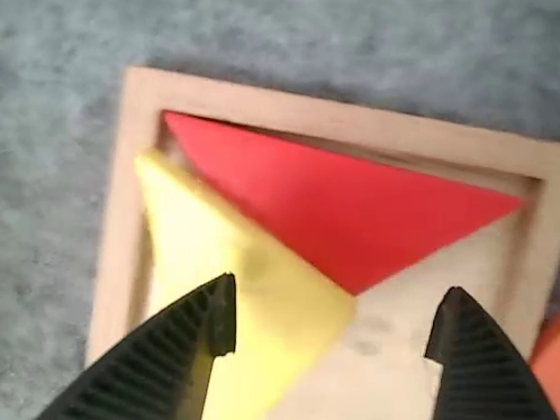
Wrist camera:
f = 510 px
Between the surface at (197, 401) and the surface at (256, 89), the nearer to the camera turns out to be the surface at (197, 401).
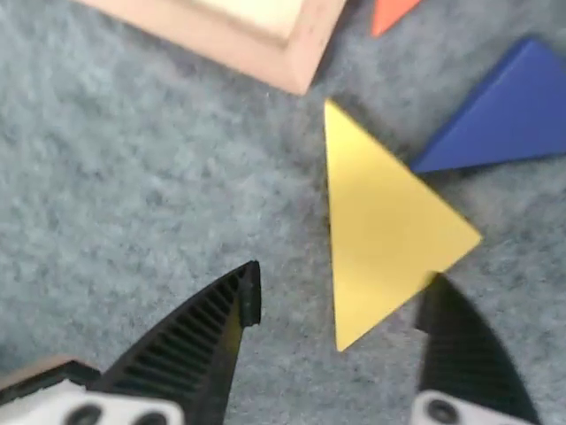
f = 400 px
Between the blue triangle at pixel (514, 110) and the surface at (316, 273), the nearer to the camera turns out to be the blue triangle at pixel (514, 110).
